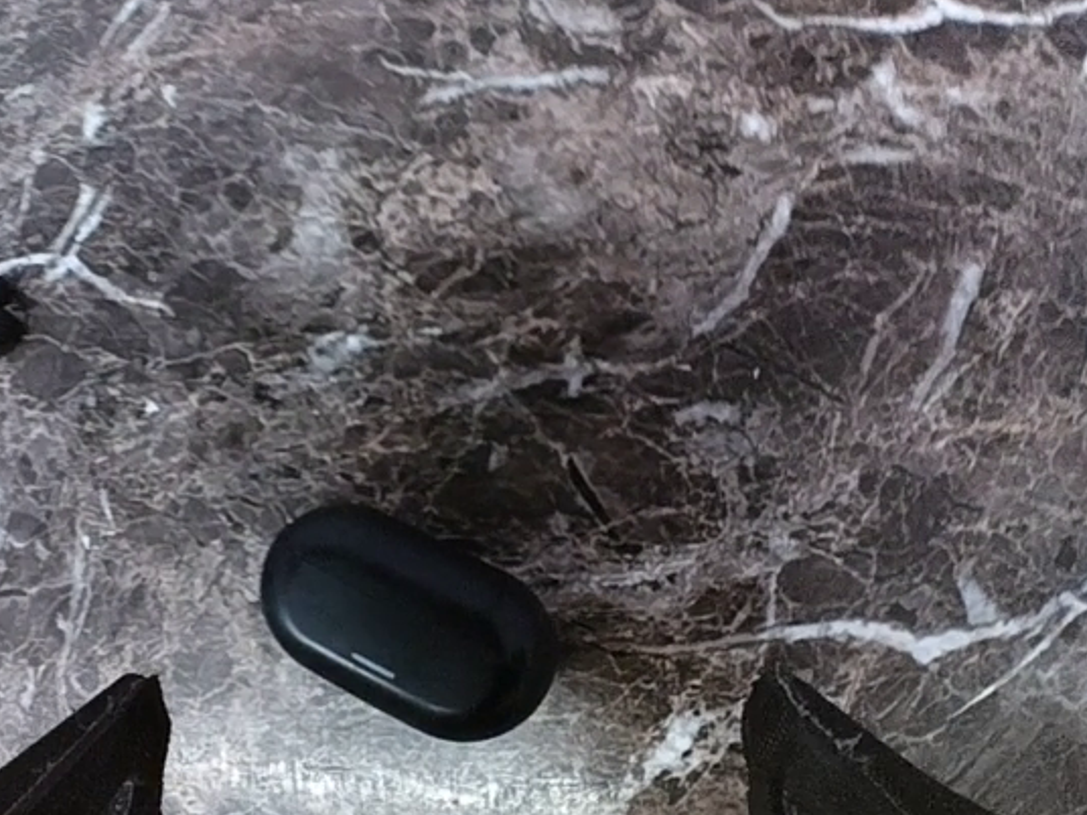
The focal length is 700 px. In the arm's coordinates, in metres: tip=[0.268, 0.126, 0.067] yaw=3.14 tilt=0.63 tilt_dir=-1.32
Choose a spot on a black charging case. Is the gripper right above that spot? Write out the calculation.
Black charging case: at (435, 635)
Spot straight below the gripper: (488, 667)
Gap right in the image ≈ -0.010 m
Gap up in the image ≈ 0.006 m
Image right, in the arm's axes = (cos(yaw), sin(yaw)) = (cos(3.14), sin(3.14)) = (-1.000, 0.002)
Image up, in the arm's axes = (-sin(yaw), cos(yaw)) = (-0.002, -1.000)
Move = gap right * image right + gap up * image up = -0.010 * (-1.000, 0.002) + 0.006 * (-0.002, -1.000) = (0.010, -0.006) m
Target = tip + move = (0.268, 0.126) + (0.010, -0.006) = (0.278, 0.120) m
Length of the move = sqrt(0.010^2 + (-0.006)^2) = 0.012 m
Lined up (within 0.02 m)? 0.012 < 0.02, so yes
